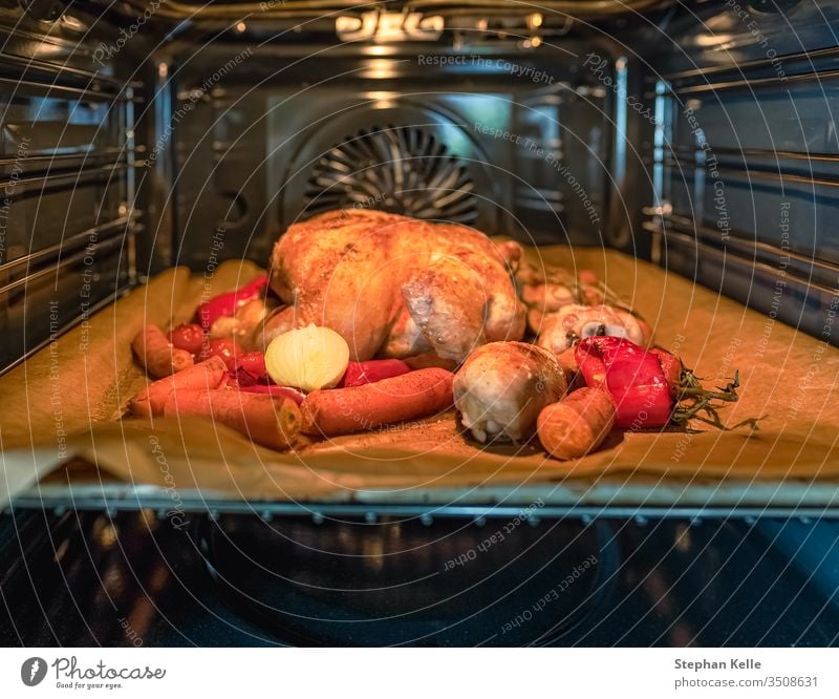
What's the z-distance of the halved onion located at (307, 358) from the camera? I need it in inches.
Approximately 37.6 inches.
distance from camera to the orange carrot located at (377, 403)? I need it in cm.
It's roughly 91.2 centimetres from the lens.
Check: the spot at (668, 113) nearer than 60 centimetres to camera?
no
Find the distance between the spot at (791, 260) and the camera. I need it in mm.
About 1061 millimetres from the camera.
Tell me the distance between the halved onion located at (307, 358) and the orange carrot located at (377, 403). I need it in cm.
roughly 7.1 centimetres
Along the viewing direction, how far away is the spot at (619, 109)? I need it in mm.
Estimated at 1318 millimetres.
